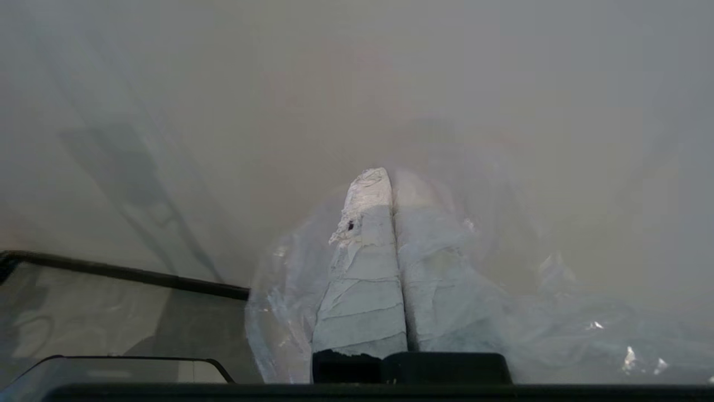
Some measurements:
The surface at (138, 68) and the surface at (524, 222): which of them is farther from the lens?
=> the surface at (524, 222)
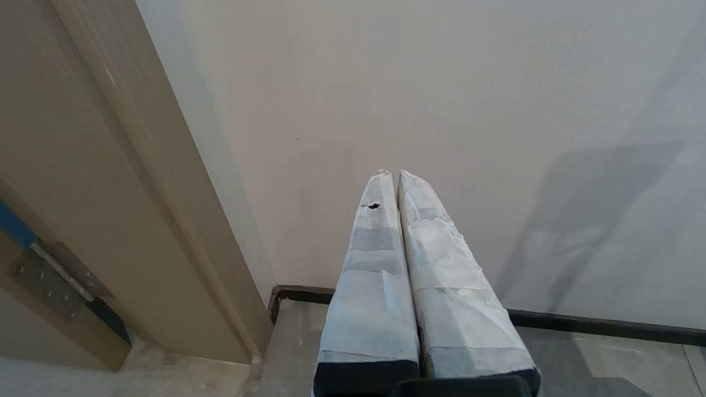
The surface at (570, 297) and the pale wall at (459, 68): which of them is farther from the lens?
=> the surface at (570, 297)
